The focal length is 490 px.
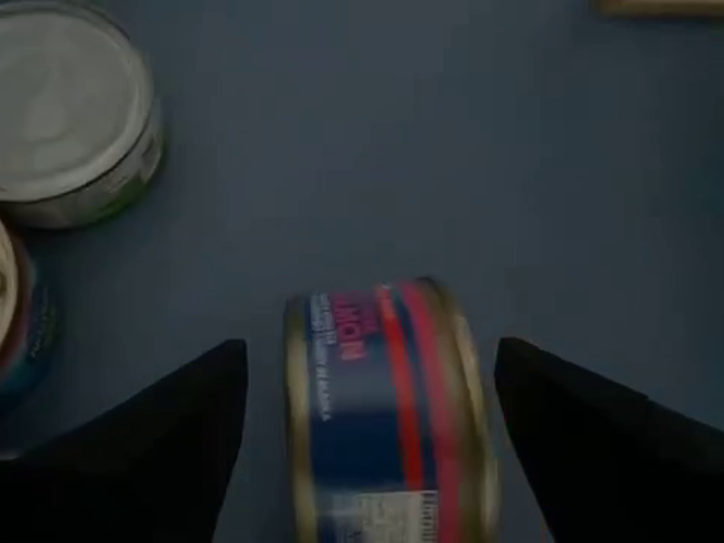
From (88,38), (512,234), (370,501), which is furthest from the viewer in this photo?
(512,234)

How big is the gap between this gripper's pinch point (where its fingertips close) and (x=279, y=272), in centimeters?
10.1

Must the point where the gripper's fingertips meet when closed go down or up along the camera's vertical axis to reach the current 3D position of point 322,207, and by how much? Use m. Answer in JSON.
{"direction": "up", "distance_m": 0.047}

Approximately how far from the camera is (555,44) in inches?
10.42

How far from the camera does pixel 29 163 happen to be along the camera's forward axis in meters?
0.160

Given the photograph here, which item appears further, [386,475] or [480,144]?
[480,144]

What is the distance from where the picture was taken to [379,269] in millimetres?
210

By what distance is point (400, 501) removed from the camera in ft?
0.336

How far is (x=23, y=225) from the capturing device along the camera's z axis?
0.576 feet

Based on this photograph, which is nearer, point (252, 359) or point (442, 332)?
point (442, 332)

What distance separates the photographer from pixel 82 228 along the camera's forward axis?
19.0 centimetres

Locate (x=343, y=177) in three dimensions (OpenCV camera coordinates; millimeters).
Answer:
(-9, -42, 219)

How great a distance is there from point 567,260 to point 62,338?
0.699 feet

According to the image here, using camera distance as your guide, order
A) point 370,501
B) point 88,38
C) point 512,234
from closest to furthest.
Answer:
point 370,501 < point 88,38 < point 512,234

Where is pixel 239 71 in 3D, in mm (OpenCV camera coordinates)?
(-57, -93, 225)

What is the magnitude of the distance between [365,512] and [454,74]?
0.693 ft

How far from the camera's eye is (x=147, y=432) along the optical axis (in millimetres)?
63

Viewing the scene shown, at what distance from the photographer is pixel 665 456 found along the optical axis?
2.45 inches

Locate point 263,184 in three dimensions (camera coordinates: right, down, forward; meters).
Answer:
(-0.043, -0.038, 0.211)

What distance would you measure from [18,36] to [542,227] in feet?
0.744

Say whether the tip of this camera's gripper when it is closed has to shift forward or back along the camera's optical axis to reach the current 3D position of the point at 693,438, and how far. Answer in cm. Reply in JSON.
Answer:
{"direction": "back", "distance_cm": 4.3}

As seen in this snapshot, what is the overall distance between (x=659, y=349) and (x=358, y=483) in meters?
0.178

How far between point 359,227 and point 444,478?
0.128 metres

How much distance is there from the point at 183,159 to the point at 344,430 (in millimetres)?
152

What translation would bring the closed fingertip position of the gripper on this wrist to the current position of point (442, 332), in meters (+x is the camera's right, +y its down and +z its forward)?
(0.016, -0.005, 0.006)

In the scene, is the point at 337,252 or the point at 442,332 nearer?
the point at 442,332

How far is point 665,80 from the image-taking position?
10.65 inches
